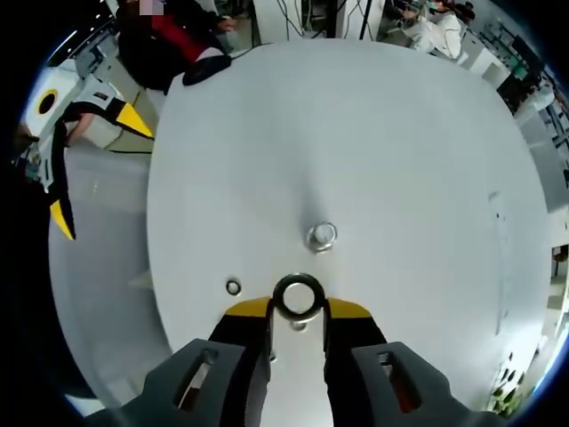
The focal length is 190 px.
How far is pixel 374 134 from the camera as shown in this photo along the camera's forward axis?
221 millimetres

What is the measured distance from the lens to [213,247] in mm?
206

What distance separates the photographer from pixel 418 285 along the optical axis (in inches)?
7.10

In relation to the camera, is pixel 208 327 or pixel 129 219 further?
pixel 129 219

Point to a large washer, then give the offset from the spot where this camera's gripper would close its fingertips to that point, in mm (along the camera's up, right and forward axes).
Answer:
(299,297), offset (-23, 5, 64)

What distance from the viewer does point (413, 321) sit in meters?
0.171

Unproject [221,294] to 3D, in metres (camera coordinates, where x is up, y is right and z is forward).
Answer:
(-0.087, -0.079, 0.195)

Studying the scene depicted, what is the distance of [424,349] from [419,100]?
15.80 inches

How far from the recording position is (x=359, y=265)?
0.191m

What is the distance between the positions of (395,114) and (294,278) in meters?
0.276

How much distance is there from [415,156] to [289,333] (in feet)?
0.912

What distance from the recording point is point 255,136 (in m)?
0.231

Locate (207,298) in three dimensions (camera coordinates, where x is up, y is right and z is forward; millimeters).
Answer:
(-96, -99, 195)

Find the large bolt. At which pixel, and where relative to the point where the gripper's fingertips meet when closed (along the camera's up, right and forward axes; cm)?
(322,237), offset (4.8, 1.9, 1.0)

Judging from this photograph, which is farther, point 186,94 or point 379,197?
point 186,94

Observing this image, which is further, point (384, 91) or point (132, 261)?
point (384, 91)

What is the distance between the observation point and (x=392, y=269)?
7.37 inches

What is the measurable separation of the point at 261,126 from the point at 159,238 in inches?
8.20

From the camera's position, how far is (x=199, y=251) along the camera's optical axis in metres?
0.207
